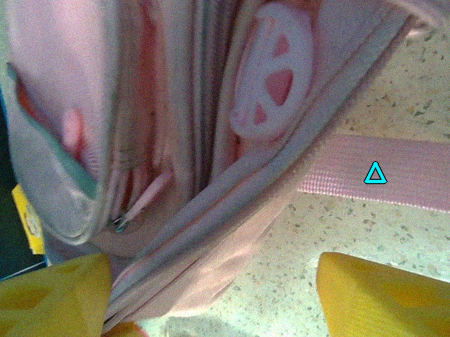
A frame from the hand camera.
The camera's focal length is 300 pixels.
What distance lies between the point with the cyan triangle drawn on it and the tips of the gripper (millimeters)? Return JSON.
{"answer_mm": 84}

